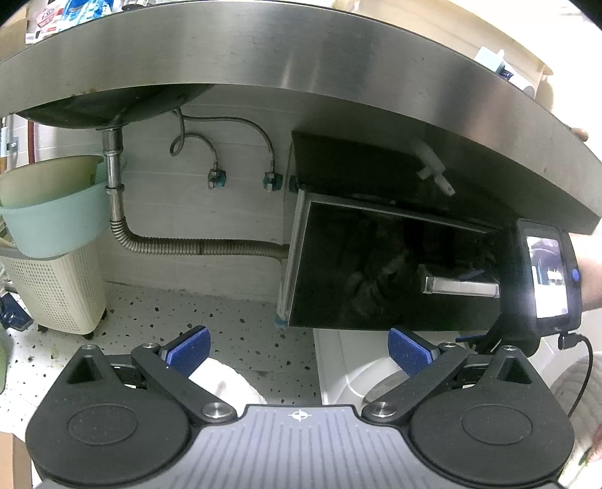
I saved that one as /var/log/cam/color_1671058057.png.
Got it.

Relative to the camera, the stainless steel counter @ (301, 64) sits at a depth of 7 in.
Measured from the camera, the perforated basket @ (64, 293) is 22 in away.
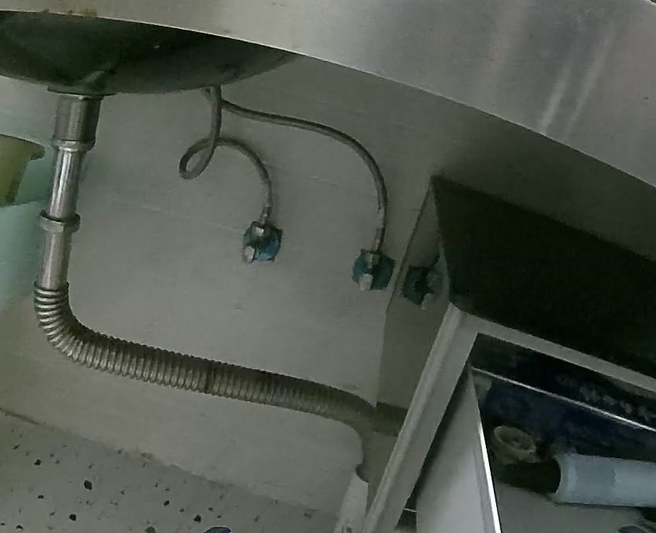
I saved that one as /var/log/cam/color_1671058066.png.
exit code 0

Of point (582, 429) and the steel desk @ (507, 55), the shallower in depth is the steel desk @ (507, 55).
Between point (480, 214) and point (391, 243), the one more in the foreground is point (480, 214).
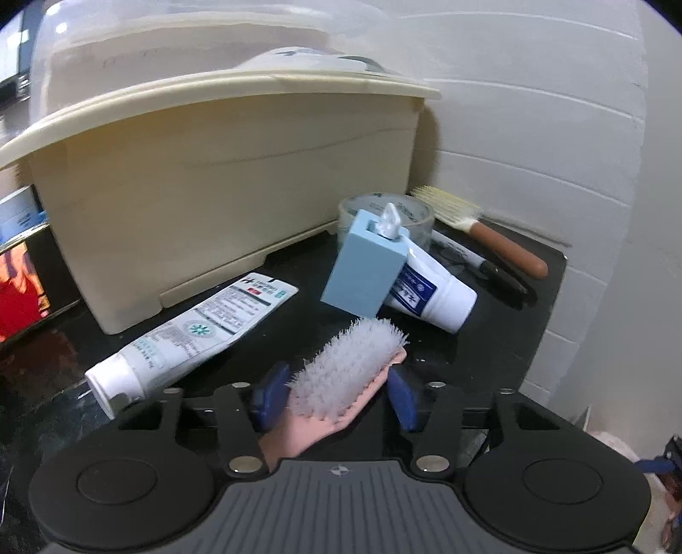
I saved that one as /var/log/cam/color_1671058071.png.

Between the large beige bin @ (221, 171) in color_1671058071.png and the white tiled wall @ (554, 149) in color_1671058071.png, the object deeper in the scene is the white tiled wall.
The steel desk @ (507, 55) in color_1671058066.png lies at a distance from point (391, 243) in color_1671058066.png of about 23 in.
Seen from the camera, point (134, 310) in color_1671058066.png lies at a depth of 33 in.
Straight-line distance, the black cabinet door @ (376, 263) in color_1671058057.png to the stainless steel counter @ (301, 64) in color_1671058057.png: 10 in.
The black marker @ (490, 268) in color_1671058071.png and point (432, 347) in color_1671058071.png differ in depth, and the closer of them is point (432, 347) in color_1671058071.png.
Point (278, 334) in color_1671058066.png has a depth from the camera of 33 in.
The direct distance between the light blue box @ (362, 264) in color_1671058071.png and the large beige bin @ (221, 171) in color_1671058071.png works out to 5 in.
